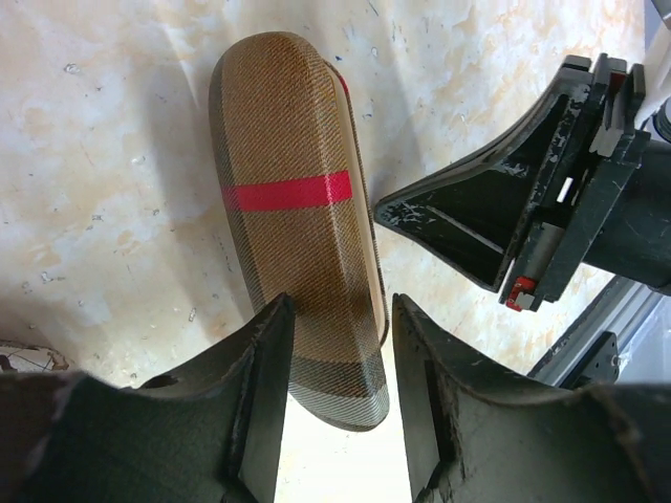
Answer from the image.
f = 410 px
Along the camera's viewing axis, the point at <405, 480> is 11.7 inches out.
Along the camera's viewing axis, the point at <27, 232> is 5.8 inches out.
Along the camera's viewing axis, the point at <501, 372> is 3.1 inches out.
Along the camera's viewing axis, the point at <640, 250> is 6.1 inches out.
Along the camera's viewing axis, the point at <189, 165> is 7.0 inches out.
